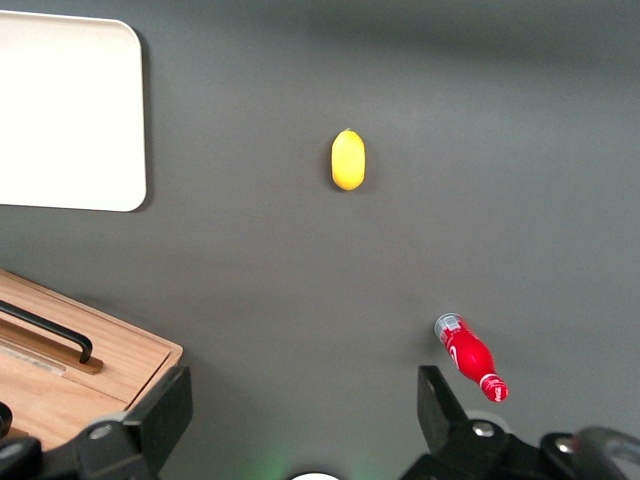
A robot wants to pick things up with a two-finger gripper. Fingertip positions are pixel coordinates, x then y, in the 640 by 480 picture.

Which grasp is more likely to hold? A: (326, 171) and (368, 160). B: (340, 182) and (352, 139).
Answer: A

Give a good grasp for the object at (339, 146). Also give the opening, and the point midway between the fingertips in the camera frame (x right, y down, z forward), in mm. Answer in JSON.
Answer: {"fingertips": [[324, 161], [368, 160]], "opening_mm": 65, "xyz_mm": [33, -118, 570]}

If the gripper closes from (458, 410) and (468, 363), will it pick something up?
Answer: No

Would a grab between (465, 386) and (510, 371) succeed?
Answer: Yes

